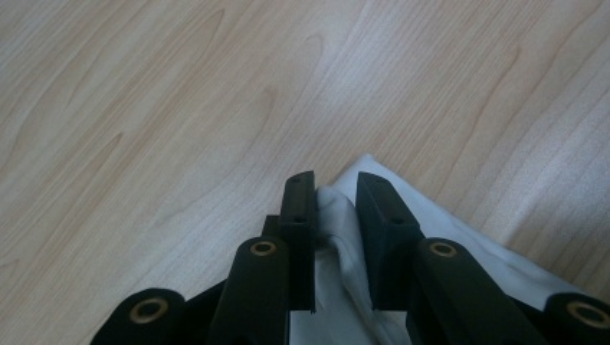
Input: distance from camera to the spot at x=304, y=17? No need to be exact. Tell me briefly.
Output: Approximately 18 centimetres.
Input: depth from camera for the spot at x=311, y=197
No need to be exact. Tell me briefly.
Output: Looks like 9 centimetres.
Input: Distance of the spot at x=197, y=140 from the lens? No need to be exact. Tell me briefly.
Output: Depth: 18 centimetres.
Input: Which one is closer to the lens, the spot at x=386, y=130 or the spot at x=104, y=29, in this image? Tell me briefly.
Output: That would be the spot at x=386, y=130.
Input: For this photo, is the spot at x=64, y=168 or the spot at x=498, y=91 closer to the camera? Tell me briefly.
Output: Closer: the spot at x=498, y=91
Input: Using depth, how far is the spot at x=498, y=91 from the spot at x=104, y=29? No need to be exact. Tell me briefly.
Output: It comes to 24 centimetres.
